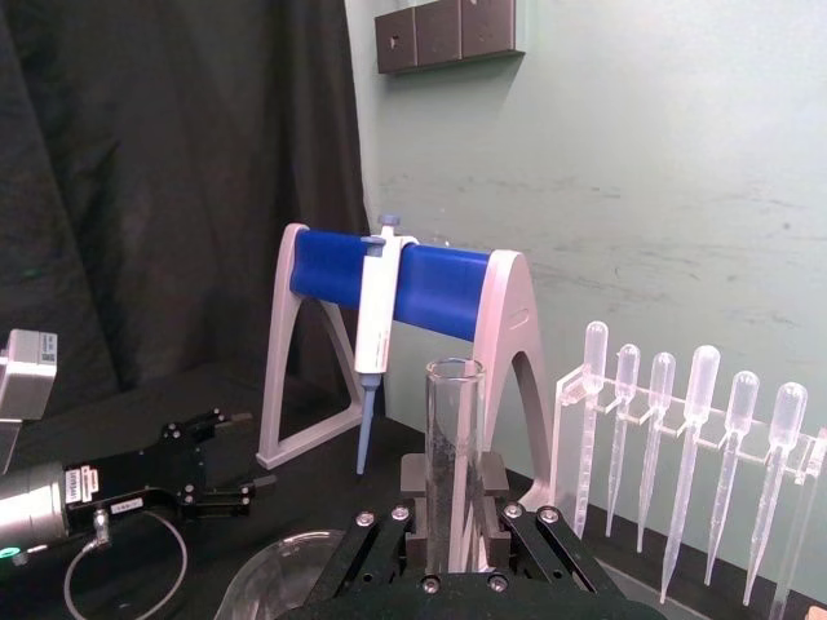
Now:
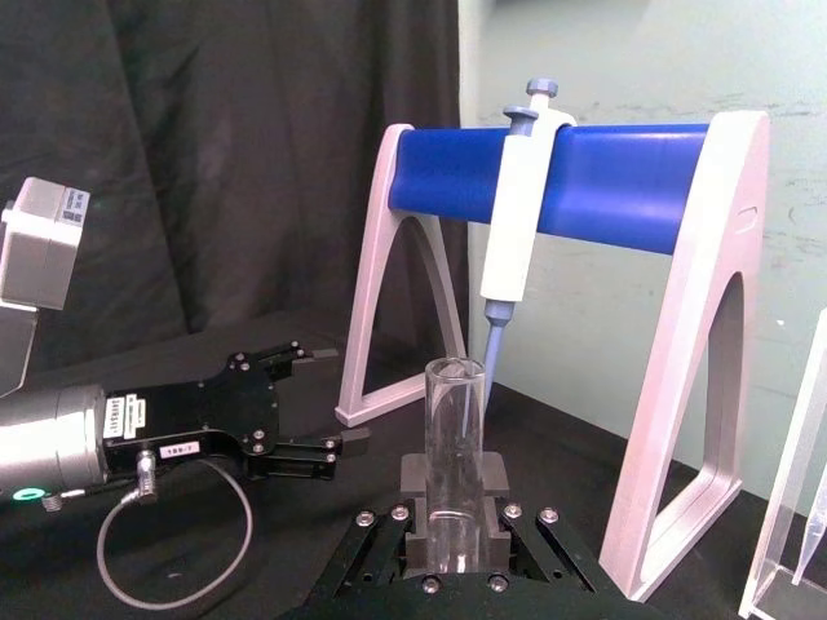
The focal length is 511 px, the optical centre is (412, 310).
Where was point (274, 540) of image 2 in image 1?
[206, 569]
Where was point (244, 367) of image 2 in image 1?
[176, 435]
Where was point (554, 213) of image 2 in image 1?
[405, 307]
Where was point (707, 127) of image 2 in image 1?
[488, 258]
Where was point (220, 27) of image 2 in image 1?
[140, 124]
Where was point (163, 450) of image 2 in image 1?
[113, 507]
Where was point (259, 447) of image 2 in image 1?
[189, 498]
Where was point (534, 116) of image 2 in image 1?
[382, 243]
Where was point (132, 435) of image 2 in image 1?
[89, 499]
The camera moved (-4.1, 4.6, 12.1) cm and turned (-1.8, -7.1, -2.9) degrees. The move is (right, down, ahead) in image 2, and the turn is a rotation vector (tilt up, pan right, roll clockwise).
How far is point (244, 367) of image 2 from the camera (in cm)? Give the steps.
In image 1: (176, 435)
Lens distortion: small
With the camera's turn undone = (176, 435) rotated by (1.8, 7.1, 2.9) degrees = (245, 403)
Parallax in y = 403 - 367 = 36 px
Pixels from centre = 403 - 310 = 93 px
Depth = (focal length · move down - pixels from centre · move ahead) / parallax = (511 · 4.6 - 93 · 12.1) / 36 = (2350.6 - 1125.3) / 36 = 1225.3 / 36 = 34.0 cm
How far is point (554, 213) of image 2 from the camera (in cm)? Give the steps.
In image 1: (405, 307)
Lens distortion: small
With the camera's turn undone = (405, 307) rotated by (1.8, 7.1, 2.9) degrees = (469, 292)
Parallax in x = 469 - 554 = -85 px
Pixels from centre = 469 - 412 = 57 px
Depth = (focal length · move right - pixels from centre · move ahead) / parallax = (511 · (-4.1) - 57 · 12.1) / (-85) = (-2095.1 - 689.7) / (-85) = -2784.8 / (-85) = 32.8 cm
